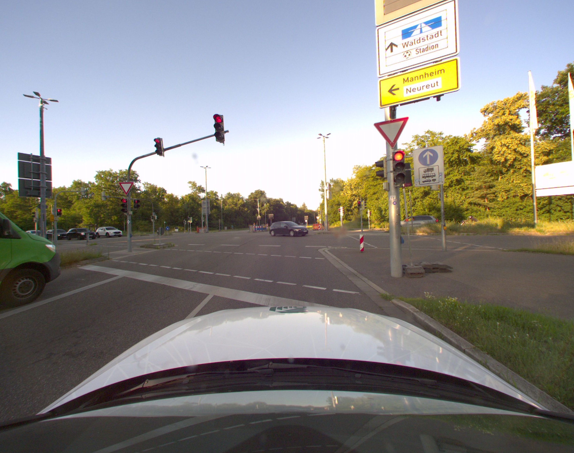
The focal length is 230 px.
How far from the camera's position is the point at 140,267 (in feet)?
26.0

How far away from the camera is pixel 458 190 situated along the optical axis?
1589 inches

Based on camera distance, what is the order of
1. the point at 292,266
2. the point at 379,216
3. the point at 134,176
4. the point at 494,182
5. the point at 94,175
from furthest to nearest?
the point at 134,176, the point at 94,175, the point at 379,216, the point at 494,182, the point at 292,266

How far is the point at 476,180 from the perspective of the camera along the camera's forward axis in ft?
129

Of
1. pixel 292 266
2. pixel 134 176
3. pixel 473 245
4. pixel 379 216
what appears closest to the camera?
pixel 292 266

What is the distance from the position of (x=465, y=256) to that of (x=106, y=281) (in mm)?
11483

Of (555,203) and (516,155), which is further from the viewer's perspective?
(516,155)

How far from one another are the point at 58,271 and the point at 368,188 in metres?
55.6

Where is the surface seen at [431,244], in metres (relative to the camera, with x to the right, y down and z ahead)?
(7.54, 0.95, 11.99)

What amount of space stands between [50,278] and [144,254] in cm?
735

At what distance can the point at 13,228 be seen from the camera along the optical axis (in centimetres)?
413

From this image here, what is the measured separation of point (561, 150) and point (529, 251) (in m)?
33.1

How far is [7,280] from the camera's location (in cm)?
416

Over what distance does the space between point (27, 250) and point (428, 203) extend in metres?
44.2

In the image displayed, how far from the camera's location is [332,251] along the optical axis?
1102 cm

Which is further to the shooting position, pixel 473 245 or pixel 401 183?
pixel 473 245

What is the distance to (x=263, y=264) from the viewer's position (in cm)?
816

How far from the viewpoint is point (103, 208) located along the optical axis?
61.9 meters

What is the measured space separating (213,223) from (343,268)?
73.7 m

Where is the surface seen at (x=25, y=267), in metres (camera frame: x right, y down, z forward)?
(-5.47, 0.85, 4.71)

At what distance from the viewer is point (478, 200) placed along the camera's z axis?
115 ft

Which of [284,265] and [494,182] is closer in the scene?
[284,265]

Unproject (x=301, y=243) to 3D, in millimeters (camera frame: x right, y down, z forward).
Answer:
(919, 1077, 14724)
